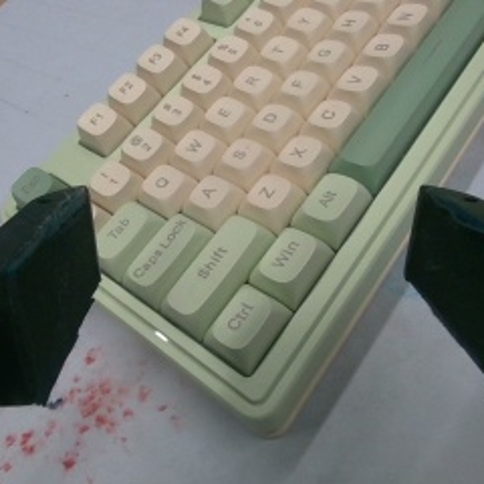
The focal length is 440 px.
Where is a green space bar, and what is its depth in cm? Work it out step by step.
Position in the image: (374, 152)
Edges: (402, 73), (440, 99)
Apparent span = √((440 - 402)² + (99 - 73)²) = 46 px
Real span ≈ 1.6 cm
Depth = focal length × real span / apparent span = 440 × 1.6 / 46 = 15.3 cm
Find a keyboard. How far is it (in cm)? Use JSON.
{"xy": [255, 152], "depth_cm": 15.6}
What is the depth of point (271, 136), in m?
0.159
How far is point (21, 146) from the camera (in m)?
0.256
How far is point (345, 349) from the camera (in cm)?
14.1
